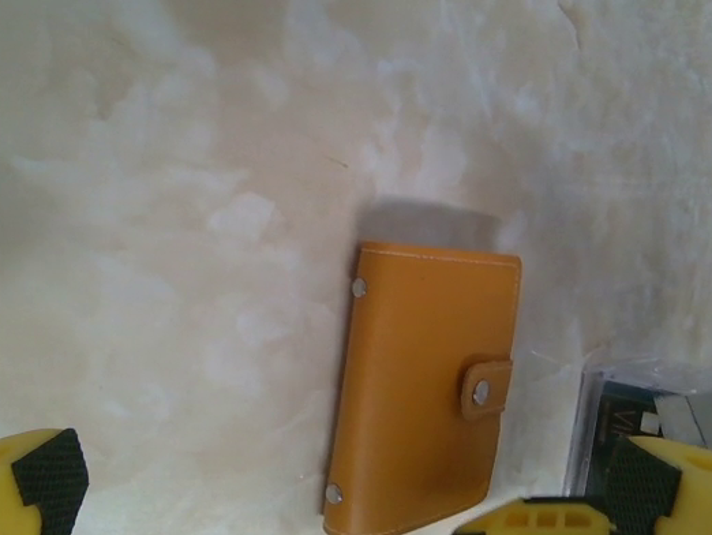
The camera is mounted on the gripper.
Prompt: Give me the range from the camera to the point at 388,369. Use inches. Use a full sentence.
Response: The range from the camera to the point at 388,369 is 7.1in.

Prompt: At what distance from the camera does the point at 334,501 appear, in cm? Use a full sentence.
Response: The distance from the camera to the point at 334,501 is 18.6cm.

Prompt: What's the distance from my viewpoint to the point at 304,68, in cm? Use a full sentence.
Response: Seen from the camera, the point at 304,68 lies at a depth of 16.7cm.

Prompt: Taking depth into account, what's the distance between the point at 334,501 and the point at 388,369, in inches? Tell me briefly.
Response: Straight-line distance, the point at 334,501 to the point at 388,369: 2.0in.

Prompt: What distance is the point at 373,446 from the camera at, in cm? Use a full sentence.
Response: Seen from the camera, the point at 373,446 lies at a depth of 18.3cm.

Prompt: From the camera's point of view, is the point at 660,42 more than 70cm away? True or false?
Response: false

